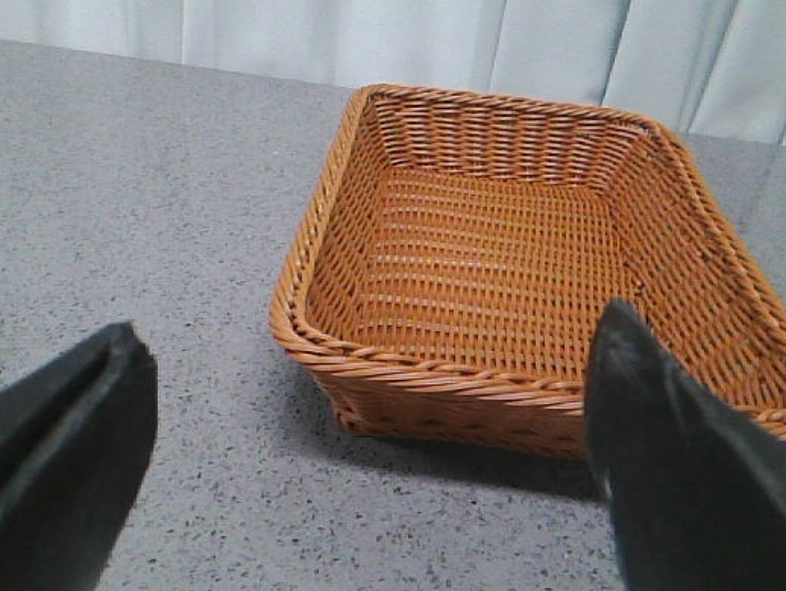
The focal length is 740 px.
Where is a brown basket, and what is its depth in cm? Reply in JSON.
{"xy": [540, 266], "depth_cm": 48.4}
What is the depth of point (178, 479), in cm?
32.0
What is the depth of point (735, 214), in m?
0.609
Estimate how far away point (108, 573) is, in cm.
28.0
